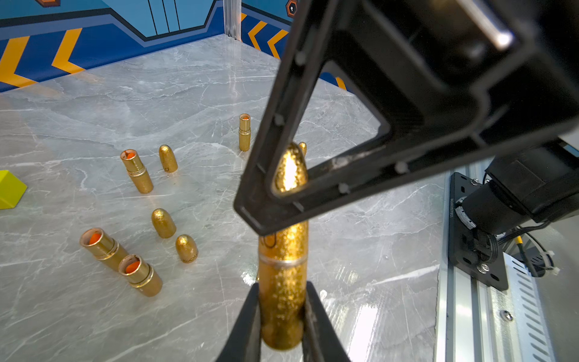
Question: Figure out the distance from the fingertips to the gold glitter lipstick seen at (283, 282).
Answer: Estimated at 1.0 in.

